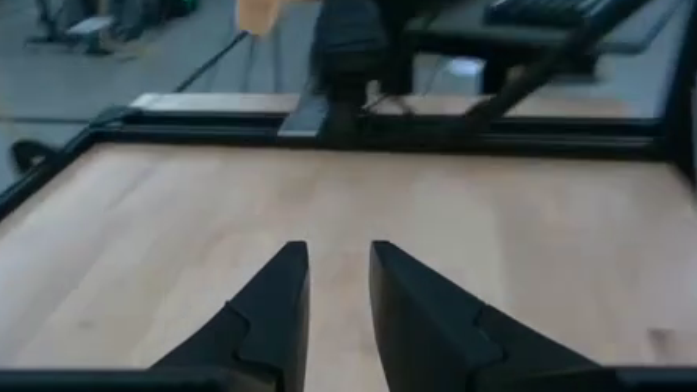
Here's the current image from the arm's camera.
The spot at pixel x=646, y=290 is at a depth of 430 millimeters.
A straight line from the spot at pixel x=646, y=290 to the spot at pixel x=19, y=284 would be 548 millimeters long.
The vector from the spot at pixel x=16, y=58 to the spot at pixel x=390, y=309 has a length of 5098 millimeters.
